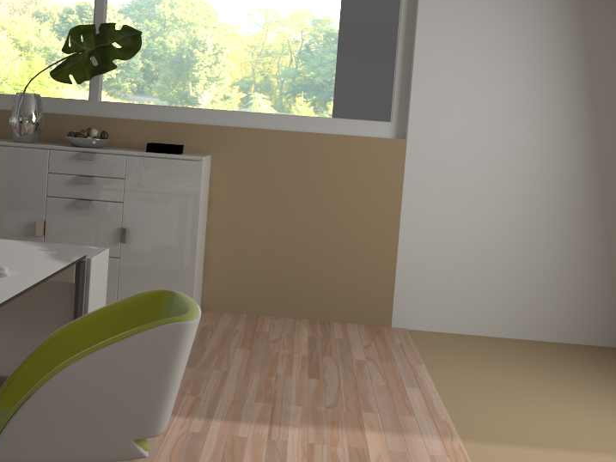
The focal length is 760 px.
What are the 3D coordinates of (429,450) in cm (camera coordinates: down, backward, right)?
(93, -336, 51)

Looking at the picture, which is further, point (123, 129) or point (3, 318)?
point (123, 129)

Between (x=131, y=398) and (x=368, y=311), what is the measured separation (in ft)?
11.3

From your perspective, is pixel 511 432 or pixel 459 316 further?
pixel 459 316

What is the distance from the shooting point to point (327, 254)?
5289 mm

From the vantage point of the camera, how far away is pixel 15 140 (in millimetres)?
4890

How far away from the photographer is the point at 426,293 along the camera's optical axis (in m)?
5.32

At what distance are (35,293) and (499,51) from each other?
3384 mm

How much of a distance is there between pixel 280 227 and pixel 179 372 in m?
3.21

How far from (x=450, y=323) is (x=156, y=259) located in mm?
2060

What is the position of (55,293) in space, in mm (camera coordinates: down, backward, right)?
(281, -3407, -1144)

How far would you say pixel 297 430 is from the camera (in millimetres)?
3435

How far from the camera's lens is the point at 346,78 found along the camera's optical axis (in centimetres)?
523

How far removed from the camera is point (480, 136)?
517 cm

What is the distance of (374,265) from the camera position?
5.30m

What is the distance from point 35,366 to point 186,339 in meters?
0.52

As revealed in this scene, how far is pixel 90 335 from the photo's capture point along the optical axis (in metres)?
2.28

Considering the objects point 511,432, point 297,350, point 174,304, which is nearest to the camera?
point 174,304

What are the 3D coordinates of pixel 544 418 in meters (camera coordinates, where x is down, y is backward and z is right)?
(0.91, -3.88, 1.16)

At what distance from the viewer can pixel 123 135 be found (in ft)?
17.0

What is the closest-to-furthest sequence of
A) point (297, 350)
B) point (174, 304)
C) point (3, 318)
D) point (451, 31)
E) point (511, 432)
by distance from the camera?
point (174, 304)
point (3, 318)
point (511, 432)
point (297, 350)
point (451, 31)

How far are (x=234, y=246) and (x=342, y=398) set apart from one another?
1719mm

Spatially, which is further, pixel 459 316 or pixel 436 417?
pixel 459 316
